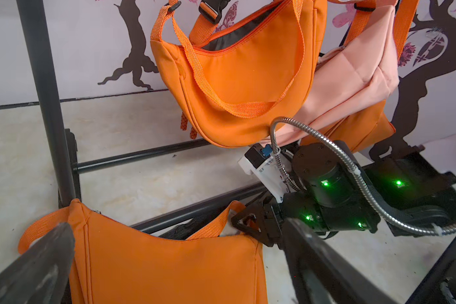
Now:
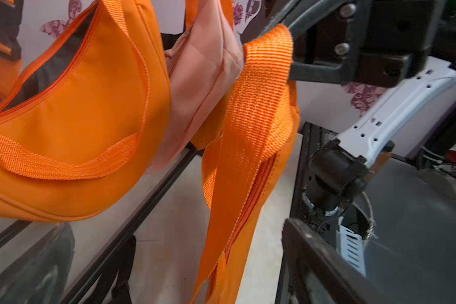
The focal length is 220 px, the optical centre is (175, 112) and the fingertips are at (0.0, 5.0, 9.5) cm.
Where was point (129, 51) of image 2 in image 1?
[291, 42]
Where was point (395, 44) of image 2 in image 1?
out of view
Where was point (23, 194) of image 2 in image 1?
[193, 100]
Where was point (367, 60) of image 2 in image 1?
out of view
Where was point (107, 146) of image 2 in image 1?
[246, 101]
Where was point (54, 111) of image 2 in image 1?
[219, 65]
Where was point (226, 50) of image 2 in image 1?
[380, 69]
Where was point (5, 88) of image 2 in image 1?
[198, 40]
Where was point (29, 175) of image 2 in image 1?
[201, 88]
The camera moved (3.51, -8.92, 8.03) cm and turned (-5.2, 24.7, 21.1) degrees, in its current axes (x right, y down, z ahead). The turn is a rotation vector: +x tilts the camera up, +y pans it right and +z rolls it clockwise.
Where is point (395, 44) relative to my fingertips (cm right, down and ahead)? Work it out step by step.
Match in image 1: out of view, so can't triangulate
Estimated depth ≈ 12.8 cm
Right of the camera ≈ 12.8 cm
Down from the camera ≈ -3.7 cm
Offset = (right, down, depth) - fingertips = (12.8, -3.7, 12.8) - (0.0, 5.0, 9.5) = (12.8, -8.7, 3.3) cm
Between the fingers? no
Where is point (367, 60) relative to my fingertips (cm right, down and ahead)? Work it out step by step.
Match in image 1: out of view, so can't triangulate
Estimated depth ≈ 13.5 cm
Right of the camera ≈ 11.8 cm
Down from the camera ≈ -3.0 cm
Offset = (right, down, depth) - fingertips = (11.8, -3.0, 13.5) - (0.0, 5.0, 9.5) = (11.8, -8.0, 4.0) cm
Between the fingers? no
